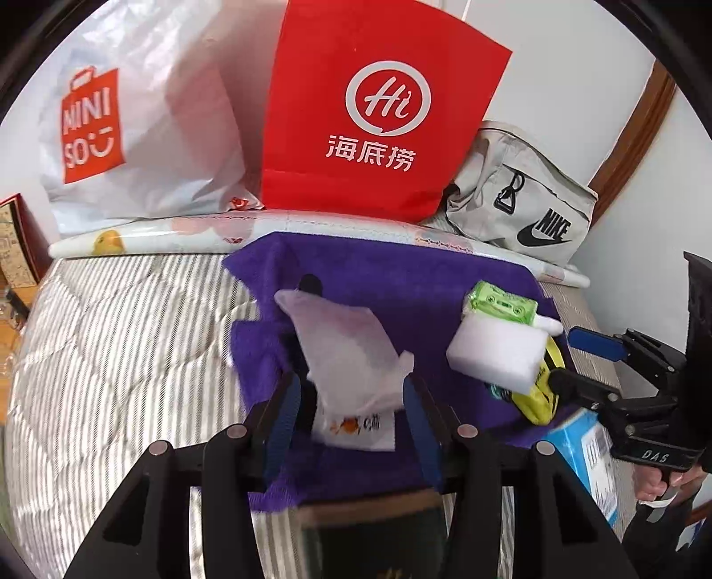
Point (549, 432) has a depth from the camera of 18.2 centimetres.
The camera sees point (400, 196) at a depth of 30.7 centimetres.
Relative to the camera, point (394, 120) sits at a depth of 22.5 centimetres.
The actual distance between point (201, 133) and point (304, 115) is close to 9.9 centimetres.
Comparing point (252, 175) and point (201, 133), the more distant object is point (252, 175).
